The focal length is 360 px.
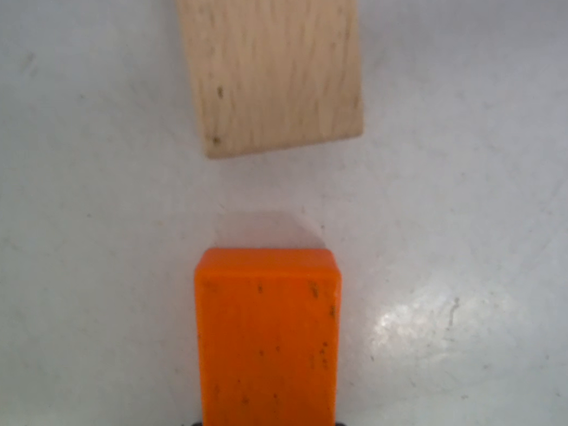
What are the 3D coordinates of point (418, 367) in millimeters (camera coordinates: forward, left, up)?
(90, -33, -36)

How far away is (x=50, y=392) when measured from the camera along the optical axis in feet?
0.28

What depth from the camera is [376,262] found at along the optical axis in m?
0.08

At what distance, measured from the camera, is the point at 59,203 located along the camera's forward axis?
0.244 ft

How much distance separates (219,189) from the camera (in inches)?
3.00

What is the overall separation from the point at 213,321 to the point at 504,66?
7.2 centimetres

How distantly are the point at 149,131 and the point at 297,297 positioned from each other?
1.67 inches

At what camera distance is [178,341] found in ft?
0.28

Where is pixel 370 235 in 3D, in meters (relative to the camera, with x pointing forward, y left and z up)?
(0.081, -0.019, -0.005)

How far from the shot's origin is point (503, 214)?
0.08 metres

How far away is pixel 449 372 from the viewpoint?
0.09 meters

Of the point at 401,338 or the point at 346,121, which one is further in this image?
the point at 401,338

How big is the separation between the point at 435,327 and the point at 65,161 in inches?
3.50

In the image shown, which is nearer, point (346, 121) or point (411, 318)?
point (346, 121)

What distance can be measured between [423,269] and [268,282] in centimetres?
3.7

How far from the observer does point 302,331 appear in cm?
7.1

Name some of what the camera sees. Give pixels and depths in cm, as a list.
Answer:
- orange block (268, 358): 7.2 cm
- pale wood block (268, 31): 6.0 cm
